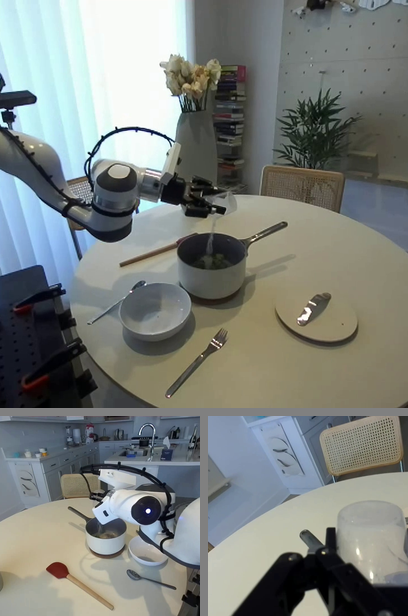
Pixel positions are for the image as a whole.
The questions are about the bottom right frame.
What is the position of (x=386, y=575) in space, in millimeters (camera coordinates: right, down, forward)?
(56, 42, 139)

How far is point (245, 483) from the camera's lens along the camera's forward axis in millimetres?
2330

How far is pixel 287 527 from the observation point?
74.2 cm

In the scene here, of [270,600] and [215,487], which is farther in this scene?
[215,487]

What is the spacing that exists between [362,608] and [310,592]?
1.433 ft

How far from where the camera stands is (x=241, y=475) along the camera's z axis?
2.292m

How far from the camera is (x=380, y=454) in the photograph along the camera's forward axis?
1.119 m

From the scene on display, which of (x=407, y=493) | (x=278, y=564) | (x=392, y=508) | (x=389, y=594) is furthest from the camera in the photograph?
(x=407, y=493)

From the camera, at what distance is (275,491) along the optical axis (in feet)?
8.585

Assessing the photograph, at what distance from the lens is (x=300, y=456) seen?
7.151 ft

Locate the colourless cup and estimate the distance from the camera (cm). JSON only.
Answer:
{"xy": [370, 546], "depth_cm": 14.6}

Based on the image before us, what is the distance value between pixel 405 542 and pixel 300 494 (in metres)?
2.531

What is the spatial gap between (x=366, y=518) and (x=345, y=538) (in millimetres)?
25

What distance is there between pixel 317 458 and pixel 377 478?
4.891 ft

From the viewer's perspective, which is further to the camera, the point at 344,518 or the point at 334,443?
the point at 334,443

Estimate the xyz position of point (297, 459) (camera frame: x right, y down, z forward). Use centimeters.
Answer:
(-10.7, -60.5, 223.6)

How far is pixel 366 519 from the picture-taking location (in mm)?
159

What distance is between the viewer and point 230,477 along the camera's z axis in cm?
221.2
